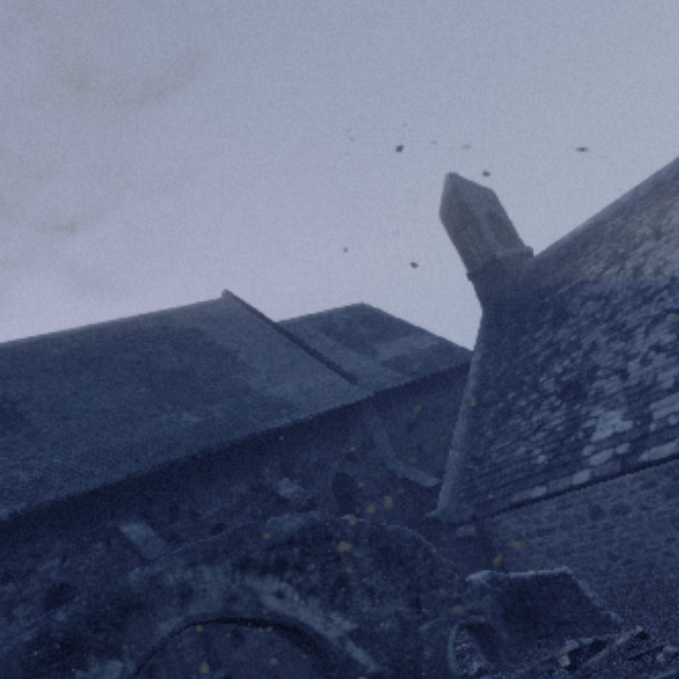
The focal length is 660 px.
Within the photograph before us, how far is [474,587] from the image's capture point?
45.1 ft

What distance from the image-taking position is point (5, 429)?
15.7 metres

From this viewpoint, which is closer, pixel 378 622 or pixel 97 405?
pixel 378 622

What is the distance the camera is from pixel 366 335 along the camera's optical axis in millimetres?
25724

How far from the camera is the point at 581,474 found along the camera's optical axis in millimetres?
15426

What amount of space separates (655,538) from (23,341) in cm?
1776

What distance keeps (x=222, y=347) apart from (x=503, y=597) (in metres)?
11.9

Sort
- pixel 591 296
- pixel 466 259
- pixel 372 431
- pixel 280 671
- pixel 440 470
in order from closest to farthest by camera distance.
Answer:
1. pixel 280 671
2. pixel 591 296
3. pixel 372 431
4. pixel 440 470
5. pixel 466 259

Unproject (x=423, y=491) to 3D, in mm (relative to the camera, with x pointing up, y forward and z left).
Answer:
(-4445, 19144, -2299)

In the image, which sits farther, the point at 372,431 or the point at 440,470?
the point at 440,470

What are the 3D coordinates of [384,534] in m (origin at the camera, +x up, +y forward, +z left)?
(-3.96, 13.13, -0.85)

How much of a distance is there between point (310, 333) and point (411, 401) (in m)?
4.92

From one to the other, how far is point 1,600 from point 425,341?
58.2 ft

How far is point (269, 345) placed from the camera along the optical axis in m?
22.5

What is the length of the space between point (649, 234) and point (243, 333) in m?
12.0

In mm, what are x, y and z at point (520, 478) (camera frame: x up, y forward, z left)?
(-3564, 16997, -4327)

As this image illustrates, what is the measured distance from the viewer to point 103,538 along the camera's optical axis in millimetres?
14308

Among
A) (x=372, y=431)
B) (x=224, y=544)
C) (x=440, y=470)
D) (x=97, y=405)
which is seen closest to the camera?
(x=224, y=544)

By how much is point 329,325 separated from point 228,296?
4081 millimetres

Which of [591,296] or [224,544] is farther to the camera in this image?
[591,296]

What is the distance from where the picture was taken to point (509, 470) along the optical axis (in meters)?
17.5

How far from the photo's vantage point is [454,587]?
13.4m

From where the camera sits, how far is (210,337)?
22243mm
